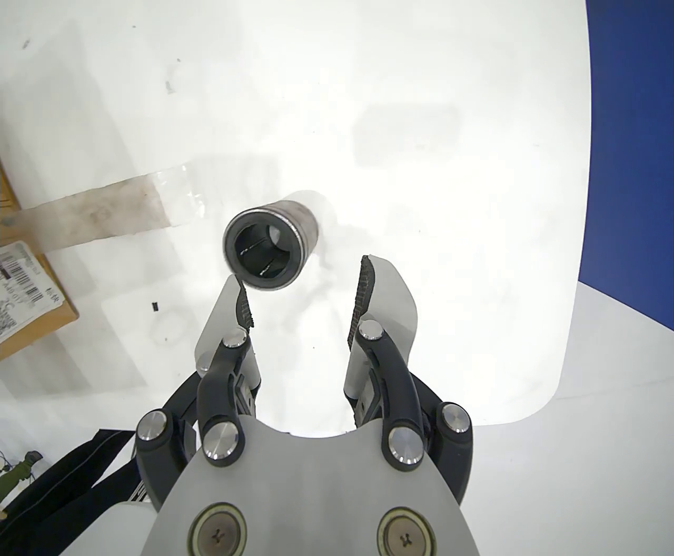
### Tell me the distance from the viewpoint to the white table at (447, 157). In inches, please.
Approx. 7.3 inches.

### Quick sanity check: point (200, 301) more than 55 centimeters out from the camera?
No.

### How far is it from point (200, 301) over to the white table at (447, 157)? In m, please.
Approx. 0.262 meters.

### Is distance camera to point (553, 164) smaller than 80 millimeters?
No.

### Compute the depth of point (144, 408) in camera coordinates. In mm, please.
Approx. 333 millimeters.

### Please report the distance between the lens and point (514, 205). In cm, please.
Approx. 18.7 centimeters.

